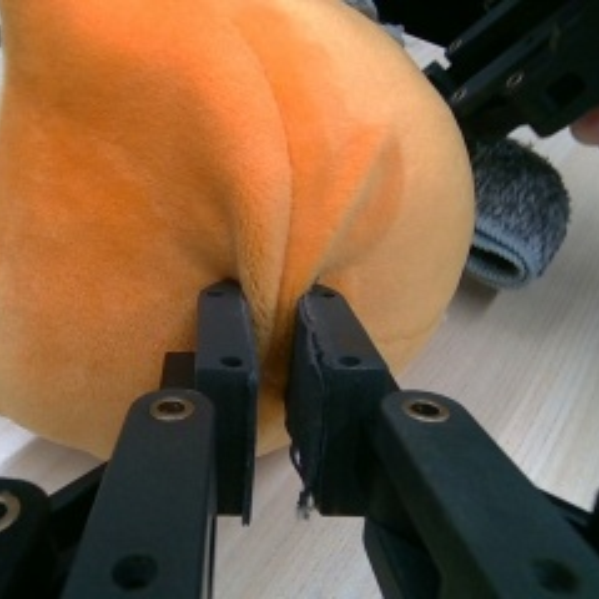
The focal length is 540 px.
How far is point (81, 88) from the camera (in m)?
0.089
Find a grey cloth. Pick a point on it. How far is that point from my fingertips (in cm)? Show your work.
Where the fingertips would meet: pixel (266, 335), depth ≈ 11.4 cm
Grey cloth: pixel (515, 218), depth ≈ 17.9 cm
Forward = object depth − fingertip depth = 17.9 − 11.4 = 6.5 cm
Right of the fingertips ≈ 8.9 cm
Down from the fingertips ≈ -3.5 cm
Distance = √(forward² + right² + down²) = √(6.5² + 8.9² + (-3.5)²) = 11.6 cm
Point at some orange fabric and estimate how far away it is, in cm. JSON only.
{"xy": [273, 283], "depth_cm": 9.3}
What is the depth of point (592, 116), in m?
0.158
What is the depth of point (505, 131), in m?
0.167
